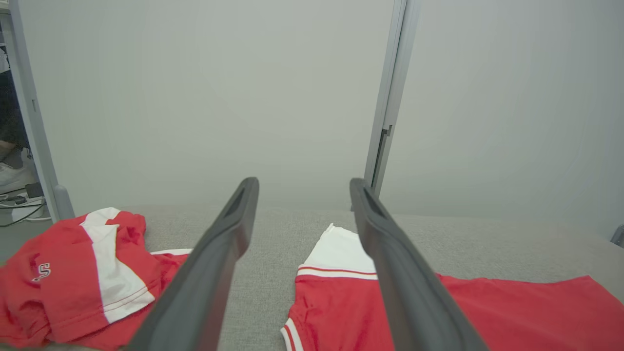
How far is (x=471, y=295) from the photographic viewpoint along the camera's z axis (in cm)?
28.7

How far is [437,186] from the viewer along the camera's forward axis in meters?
0.787

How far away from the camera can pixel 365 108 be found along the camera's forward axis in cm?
68.7

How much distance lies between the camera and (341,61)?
2.100 feet

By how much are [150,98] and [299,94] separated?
414 mm

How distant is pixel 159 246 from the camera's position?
0.337 metres

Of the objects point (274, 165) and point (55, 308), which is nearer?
point (55, 308)

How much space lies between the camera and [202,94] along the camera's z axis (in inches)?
25.61

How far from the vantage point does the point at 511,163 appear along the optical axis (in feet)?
2.524

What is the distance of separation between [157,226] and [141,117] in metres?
0.429

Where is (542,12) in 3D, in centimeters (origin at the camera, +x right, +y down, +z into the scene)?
(63.2, -42.8, 61.2)

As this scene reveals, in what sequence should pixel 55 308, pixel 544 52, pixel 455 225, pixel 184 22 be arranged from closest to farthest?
pixel 55 308 < pixel 455 225 < pixel 184 22 < pixel 544 52

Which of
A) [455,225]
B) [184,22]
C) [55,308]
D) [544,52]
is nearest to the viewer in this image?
[55,308]

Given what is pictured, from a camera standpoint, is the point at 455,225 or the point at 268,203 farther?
the point at 268,203

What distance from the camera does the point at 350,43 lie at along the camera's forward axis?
24.62 inches

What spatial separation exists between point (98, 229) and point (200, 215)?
15.2 centimetres

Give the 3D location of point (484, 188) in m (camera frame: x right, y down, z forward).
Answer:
(0.588, 0.070, 0.797)

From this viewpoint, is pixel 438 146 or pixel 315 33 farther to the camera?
pixel 438 146

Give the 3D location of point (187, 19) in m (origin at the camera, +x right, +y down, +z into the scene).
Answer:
(-0.315, -0.376, 0.586)

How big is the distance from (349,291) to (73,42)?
0.876m

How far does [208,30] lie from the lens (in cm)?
59.8

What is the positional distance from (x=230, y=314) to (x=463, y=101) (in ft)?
2.554

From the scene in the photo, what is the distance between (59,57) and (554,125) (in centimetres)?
147.0
